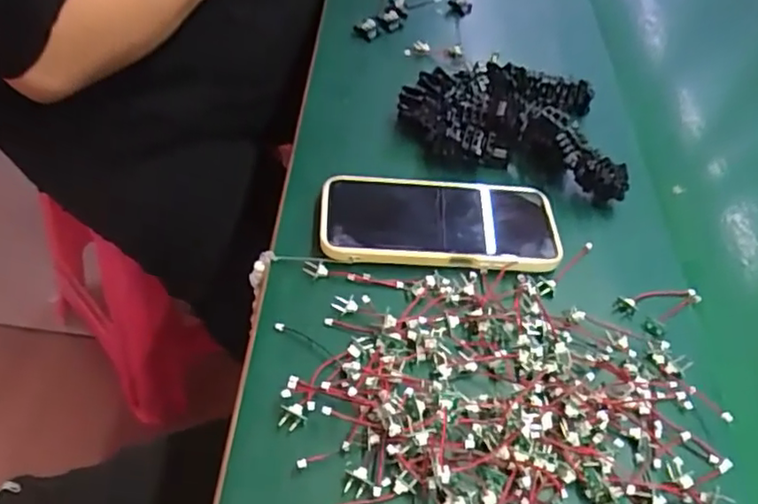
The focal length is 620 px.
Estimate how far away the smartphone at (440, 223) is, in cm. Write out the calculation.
Edges: (318, 217), (558, 231)
Real size across the line of sight: about 17.3 cm
Size in pixels = sqrt((558 - 318)^2 + (231 - 217)^2) = 240 px
Depth = focal length * real size / size in pixels = 620 * 17.3 / 240 = 44.7 cm
